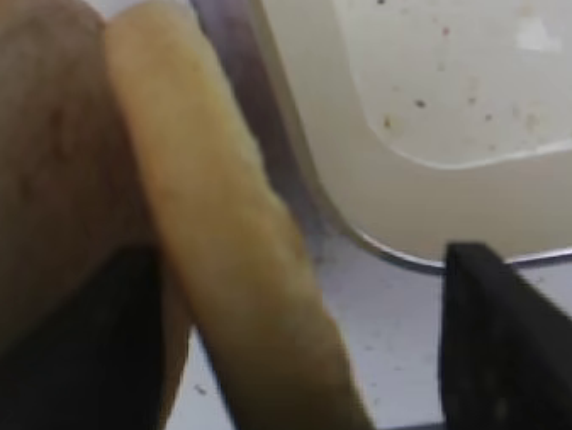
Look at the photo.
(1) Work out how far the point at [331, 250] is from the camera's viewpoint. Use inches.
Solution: 7.6 inches
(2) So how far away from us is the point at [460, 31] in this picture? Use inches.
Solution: 6.4 inches
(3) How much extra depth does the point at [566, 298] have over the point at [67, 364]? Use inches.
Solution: 4.2 inches
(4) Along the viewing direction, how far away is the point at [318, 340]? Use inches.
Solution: 3.7 inches
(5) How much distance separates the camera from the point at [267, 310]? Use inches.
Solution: 3.6 inches
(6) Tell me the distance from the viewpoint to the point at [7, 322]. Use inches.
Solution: 4.5 inches
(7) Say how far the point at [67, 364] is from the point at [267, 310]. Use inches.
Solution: 0.8 inches
